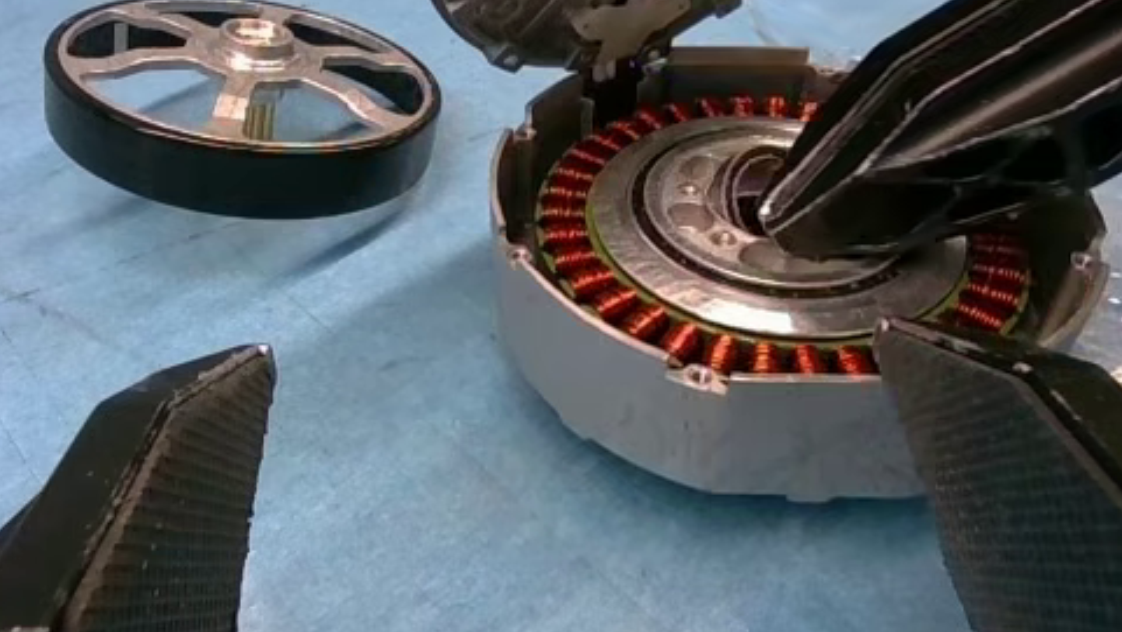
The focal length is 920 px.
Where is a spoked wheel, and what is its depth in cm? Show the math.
Position in the image: (250, 152)
Edge pixels: (48, 80), (431, 134)
Span in pixels = √((431 − 48)² + (134 − 80)²) = 387 px
True span ≈ 7.4 cm
Distance from the camera = focal length × true span ÷ span in pixels = 920 × 7.4 ÷ 387 = 17.6 cm
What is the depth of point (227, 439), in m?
0.091
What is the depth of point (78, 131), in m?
0.171
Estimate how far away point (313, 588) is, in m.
0.129
